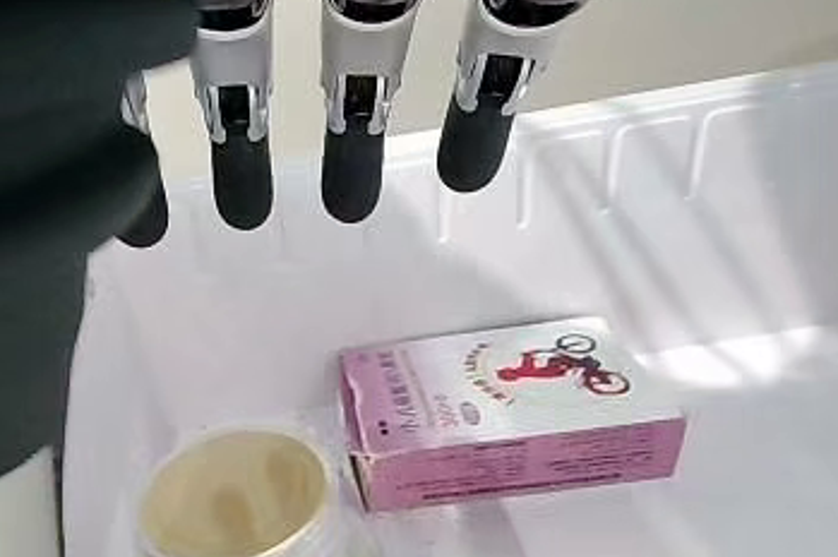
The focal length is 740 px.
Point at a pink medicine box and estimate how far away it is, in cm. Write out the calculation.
Pixel: (505, 416)
Edge pixels: (347, 430), (664, 392)
Apparent size = √((664 − 347)² + (430 − 392)²) = 319 px
Real size ≈ 11.1 cm
Distance = focal length × real size ÷ apparent size = 740 × 11.1 ÷ 319 = 25.7 cm
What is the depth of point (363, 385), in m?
0.282
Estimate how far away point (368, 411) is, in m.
0.269
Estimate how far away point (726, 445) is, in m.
0.266
